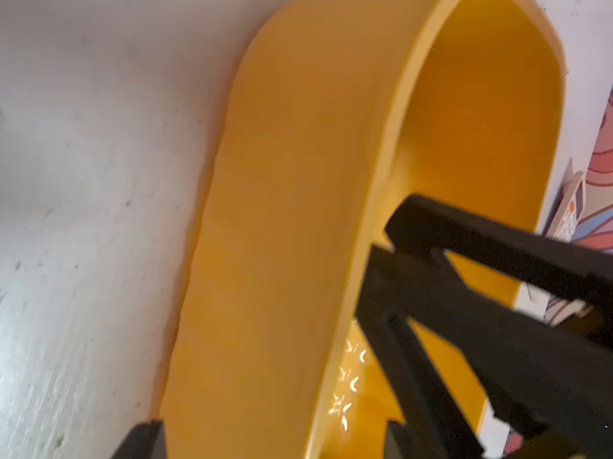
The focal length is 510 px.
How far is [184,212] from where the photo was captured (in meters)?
0.156

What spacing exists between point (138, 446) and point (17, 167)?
0.064 metres

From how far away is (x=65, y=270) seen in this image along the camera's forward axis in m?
0.130

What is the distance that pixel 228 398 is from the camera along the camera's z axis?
14.4 cm

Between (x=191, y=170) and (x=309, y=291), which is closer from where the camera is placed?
(x=309, y=291)

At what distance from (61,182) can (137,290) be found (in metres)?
0.042

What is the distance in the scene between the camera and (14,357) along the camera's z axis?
0.414 feet

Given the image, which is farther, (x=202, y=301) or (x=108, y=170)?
(x=202, y=301)

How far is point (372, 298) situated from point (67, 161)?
0.293 feet

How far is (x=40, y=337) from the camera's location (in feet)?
0.427

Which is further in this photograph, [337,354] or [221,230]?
[221,230]

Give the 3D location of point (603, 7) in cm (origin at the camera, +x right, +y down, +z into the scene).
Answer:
(31.5, -22.4, 54.5)

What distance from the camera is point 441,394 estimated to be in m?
0.152

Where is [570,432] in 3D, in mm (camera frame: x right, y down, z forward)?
(57, 41, 122)

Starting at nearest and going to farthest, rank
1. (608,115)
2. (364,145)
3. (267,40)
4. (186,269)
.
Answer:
(364,145) → (267,40) → (186,269) → (608,115)

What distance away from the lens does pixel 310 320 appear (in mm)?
126

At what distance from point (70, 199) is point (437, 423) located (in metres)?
0.112

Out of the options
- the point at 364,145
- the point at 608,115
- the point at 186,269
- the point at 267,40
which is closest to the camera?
the point at 364,145

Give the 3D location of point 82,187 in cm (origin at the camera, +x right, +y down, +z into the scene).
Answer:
(-5.7, -1.0, 12.5)

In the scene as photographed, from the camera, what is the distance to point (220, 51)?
0.147 m

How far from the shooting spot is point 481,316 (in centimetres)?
13.4

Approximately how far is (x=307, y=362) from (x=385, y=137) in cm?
5.4

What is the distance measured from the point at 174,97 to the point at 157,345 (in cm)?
7.5
